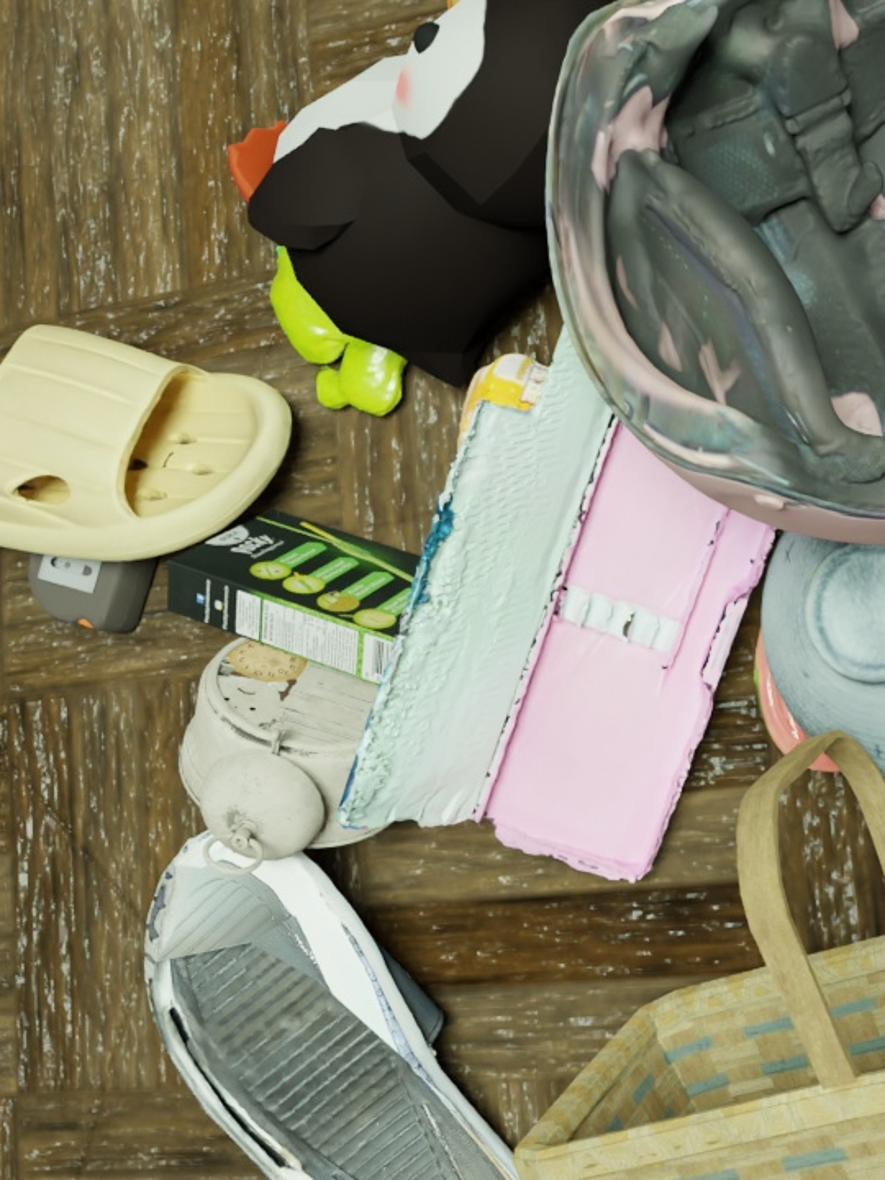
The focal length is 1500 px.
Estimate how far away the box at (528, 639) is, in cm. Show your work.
Edges: (570, 337), (420, 825)
Actual span: about 21.1 cm
Apparent span = sqrt((570 - 420)^2 + (825 - 337)^2) = 511 px
Depth = focal length * actual span / apparent span = 1500 * 21.1 / 511 = 61.9 cm
